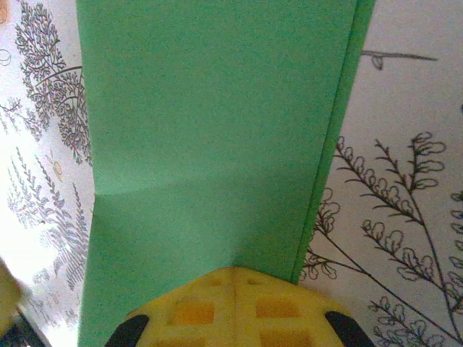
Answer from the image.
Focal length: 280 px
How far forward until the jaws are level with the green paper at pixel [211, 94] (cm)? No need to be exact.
Approx. 1 cm
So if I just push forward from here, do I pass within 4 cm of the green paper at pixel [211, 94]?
Nope
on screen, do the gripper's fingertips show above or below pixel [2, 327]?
Above
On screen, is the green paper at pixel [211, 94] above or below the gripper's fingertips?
Above
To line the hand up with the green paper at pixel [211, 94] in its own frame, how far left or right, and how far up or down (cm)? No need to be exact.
1 cm to the left, 6 cm up
